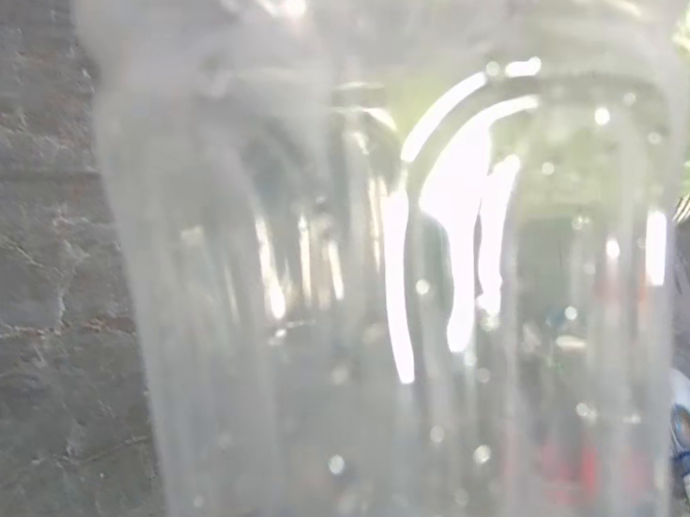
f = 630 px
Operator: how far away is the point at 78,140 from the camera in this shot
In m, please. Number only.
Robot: 0.409
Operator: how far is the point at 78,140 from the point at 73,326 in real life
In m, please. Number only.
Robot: 0.114
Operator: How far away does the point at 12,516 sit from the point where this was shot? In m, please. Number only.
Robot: 0.318
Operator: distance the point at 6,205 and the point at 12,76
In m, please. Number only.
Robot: 0.088
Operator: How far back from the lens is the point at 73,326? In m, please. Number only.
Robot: 0.361
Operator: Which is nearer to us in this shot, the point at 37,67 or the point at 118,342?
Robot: point at 118,342
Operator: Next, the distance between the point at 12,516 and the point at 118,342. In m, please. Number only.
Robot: 0.084
